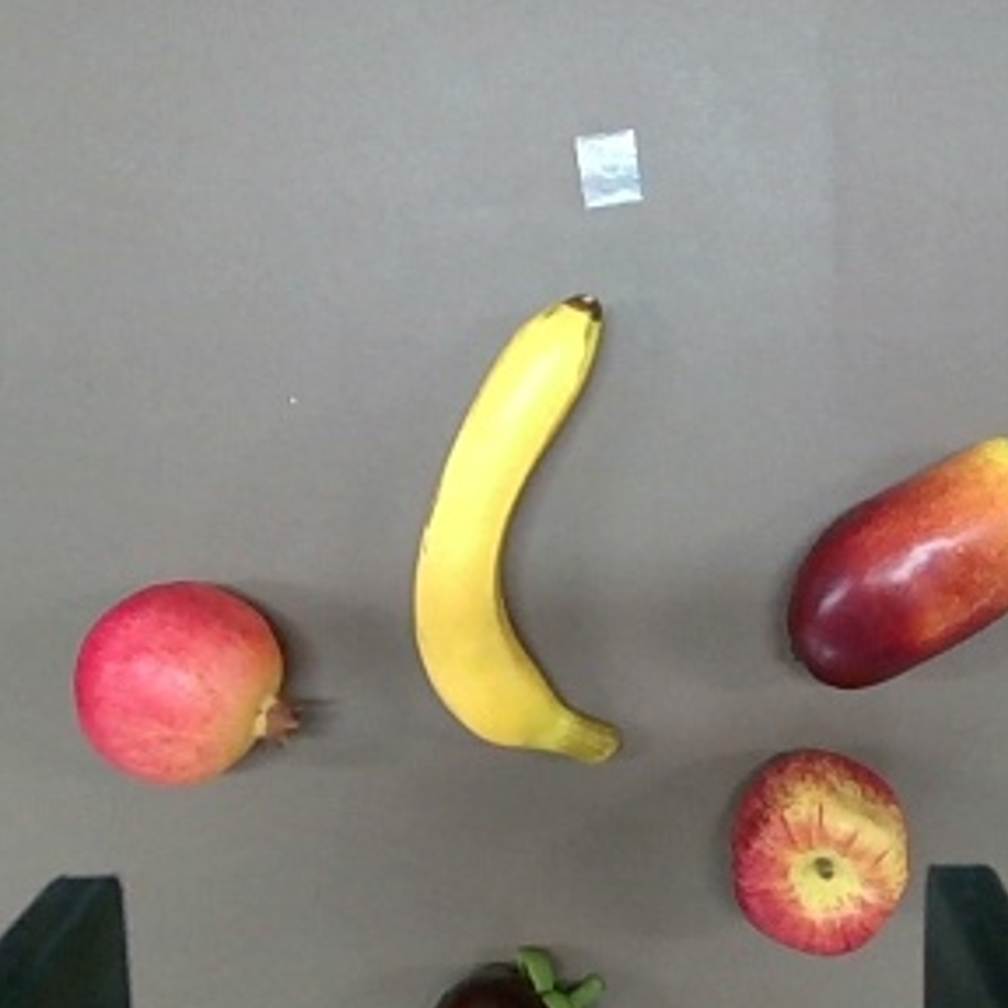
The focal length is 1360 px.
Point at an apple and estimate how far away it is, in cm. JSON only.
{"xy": [820, 852], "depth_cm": 50.6}
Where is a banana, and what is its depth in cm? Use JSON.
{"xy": [467, 554], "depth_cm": 53.6}
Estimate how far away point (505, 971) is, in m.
0.561
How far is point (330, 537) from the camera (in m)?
0.570
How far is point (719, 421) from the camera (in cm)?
56.4
